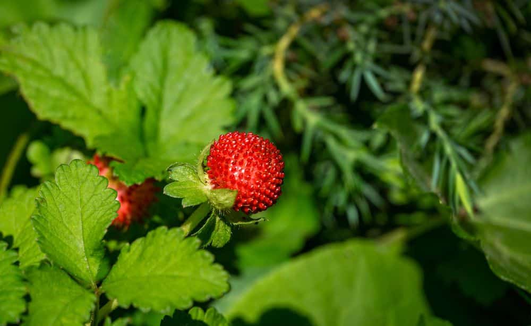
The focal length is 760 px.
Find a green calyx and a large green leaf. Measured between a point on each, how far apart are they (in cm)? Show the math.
Green calyx: at (197, 185), depth ~ 10.8 cm
Large green leaf: at (173, 102), depth ~ 13.6 cm
Offset in the image plane ~ 1.6 cm
Depth offset = 13.6 - 10.8 = 2.8 cm
Distance = sqrt(offset in the image plane**2 + depth offset**2) = sqrt(1.6**2 + 2.8**2) = 3.2 cm
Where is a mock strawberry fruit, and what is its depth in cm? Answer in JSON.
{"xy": [247, 169], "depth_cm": 10.8}
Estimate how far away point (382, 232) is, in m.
0.177
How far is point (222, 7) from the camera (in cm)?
17.1
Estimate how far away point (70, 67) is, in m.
0.135
